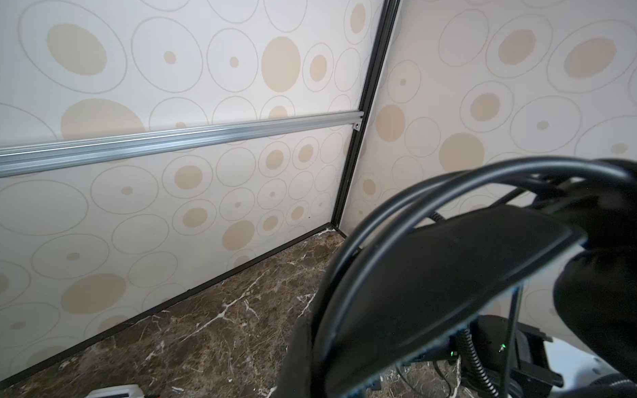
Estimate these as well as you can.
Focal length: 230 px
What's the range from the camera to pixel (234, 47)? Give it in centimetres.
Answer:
44.1
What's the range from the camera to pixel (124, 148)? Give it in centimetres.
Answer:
38.3
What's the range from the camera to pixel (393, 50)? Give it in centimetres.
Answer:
66.0
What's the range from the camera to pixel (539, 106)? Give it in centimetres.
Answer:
46.8
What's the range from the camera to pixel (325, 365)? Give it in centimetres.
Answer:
6.5
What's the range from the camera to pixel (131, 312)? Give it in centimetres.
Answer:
57.9
